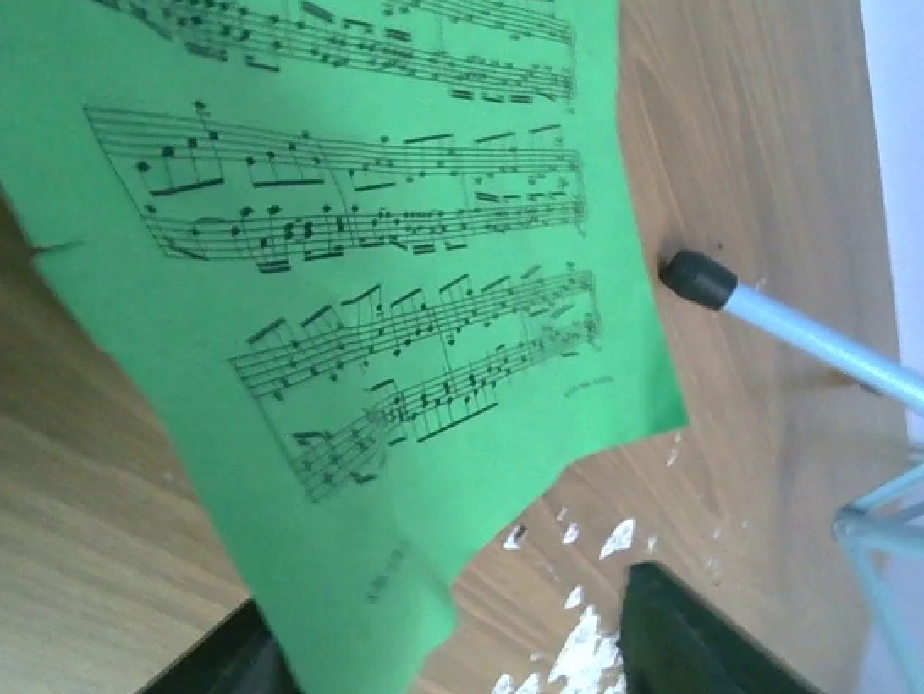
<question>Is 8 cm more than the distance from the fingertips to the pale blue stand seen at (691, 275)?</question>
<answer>no</answer>
